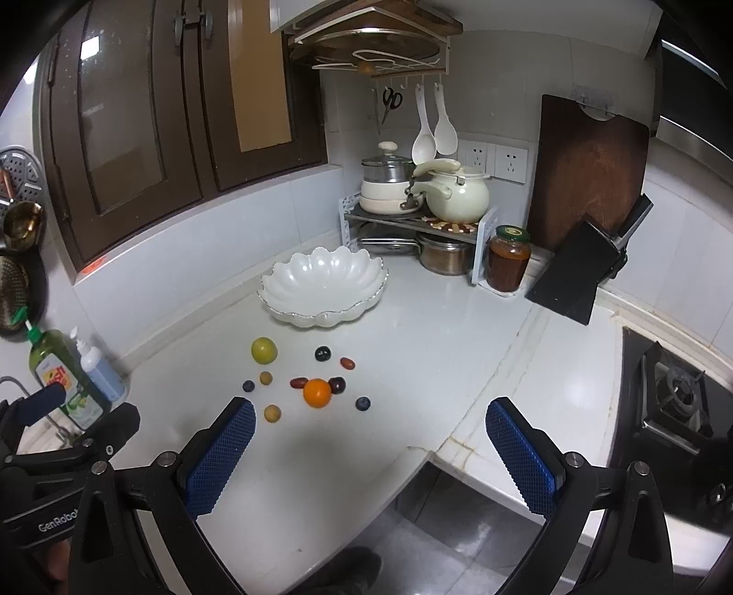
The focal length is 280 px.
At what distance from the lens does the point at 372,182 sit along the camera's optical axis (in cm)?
66.7

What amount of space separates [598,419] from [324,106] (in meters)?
0.993

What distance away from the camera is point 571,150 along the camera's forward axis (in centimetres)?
42.7

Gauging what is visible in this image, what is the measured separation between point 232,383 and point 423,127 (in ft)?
2.322

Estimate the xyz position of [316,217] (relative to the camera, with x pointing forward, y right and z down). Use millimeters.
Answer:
(763, -155, -276)

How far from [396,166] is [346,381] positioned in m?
0.517

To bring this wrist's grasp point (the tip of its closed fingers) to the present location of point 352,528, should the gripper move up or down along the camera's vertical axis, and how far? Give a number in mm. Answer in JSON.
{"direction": "down", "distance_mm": 222}

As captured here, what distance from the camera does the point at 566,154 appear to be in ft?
1.448

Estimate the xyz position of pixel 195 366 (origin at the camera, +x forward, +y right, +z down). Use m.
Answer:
(0.486, -0.356, 0.107)

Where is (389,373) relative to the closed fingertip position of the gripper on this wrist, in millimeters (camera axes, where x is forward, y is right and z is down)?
(333, 30, 63)

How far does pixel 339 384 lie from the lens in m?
0.429

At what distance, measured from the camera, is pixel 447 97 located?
56.6 cm

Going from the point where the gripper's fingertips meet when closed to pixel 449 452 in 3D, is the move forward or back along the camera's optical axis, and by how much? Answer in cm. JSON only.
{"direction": "forward", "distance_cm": 21.2}

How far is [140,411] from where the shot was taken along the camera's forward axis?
0.389 m

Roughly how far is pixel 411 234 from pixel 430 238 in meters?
0.181

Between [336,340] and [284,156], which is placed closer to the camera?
[336,340]

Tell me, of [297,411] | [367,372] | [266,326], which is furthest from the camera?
[266,326]

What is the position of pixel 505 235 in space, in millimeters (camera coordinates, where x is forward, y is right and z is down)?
(552, 294, -174)

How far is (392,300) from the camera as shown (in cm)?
62.4

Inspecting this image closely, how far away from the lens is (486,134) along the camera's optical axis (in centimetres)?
56.4

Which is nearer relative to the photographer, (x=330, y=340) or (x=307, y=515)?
(x=307, y=515)

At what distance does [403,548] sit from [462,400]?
0.803m

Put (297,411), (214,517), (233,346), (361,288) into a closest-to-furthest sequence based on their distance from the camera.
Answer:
(214,517) < (297,411) < (233,346) < (361,288)

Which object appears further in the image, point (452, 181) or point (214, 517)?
point (452, 181)

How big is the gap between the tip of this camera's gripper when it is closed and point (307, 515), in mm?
275

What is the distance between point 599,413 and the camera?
0.341 metres

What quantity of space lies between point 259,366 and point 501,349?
0.452 metres
